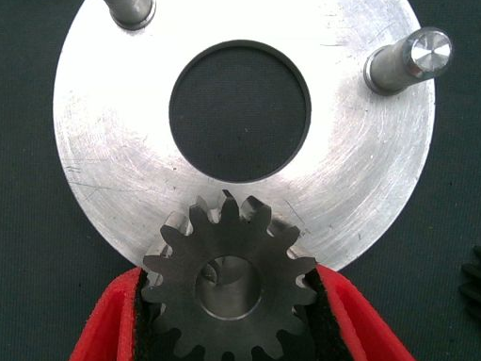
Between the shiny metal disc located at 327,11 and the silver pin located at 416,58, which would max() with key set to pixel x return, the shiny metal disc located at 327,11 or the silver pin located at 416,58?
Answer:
The silver pin.
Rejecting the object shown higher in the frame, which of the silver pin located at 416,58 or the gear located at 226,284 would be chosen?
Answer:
The gear.
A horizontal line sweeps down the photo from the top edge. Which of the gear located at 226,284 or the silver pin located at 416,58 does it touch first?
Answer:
The silver pin.
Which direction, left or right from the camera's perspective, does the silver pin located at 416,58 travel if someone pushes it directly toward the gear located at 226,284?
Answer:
Left.
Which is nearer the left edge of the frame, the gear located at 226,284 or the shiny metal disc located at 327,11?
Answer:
The gear.
